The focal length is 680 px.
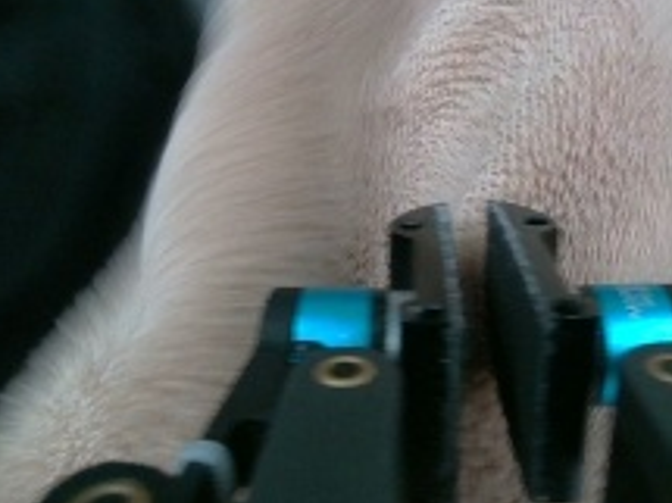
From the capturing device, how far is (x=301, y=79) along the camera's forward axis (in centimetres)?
16.9

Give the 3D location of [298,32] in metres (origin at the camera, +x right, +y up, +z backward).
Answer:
(-0.009, 0.056, -0.174)

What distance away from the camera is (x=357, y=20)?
179 mm

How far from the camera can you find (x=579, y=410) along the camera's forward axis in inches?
3.14

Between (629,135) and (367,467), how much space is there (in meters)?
0.128

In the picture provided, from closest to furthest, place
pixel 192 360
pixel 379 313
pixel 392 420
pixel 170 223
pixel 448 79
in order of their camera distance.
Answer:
1. pixel 392 420
2. pixel 379 313
3. pixel 192 360
4. pixel 170 223
5. pixel 448 79

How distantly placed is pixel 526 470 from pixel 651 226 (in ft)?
0.272

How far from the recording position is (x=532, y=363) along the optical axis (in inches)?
3.27

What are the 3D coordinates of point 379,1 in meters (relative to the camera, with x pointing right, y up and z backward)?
(0.012, 0.068, -0.182)

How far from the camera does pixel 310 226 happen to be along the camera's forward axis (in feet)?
0.492

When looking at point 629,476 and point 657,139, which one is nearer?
point 629,476

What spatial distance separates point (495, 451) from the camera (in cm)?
10.6

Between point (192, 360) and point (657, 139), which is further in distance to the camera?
point (657, 139)

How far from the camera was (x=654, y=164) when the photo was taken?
0.503 feet

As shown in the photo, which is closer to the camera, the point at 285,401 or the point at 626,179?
the point at 285,401

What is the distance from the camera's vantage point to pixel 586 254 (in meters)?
0.143

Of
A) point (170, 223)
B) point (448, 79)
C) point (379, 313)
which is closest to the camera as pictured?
point (379, 313)

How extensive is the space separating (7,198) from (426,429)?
197 mm

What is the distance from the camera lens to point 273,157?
0.509 ft

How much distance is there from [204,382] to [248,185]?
1.86 inches

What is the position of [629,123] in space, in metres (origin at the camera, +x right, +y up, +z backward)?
(0.071, 0.031, -0.158)

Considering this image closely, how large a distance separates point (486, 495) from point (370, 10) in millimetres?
129

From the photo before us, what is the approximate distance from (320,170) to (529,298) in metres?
0.085
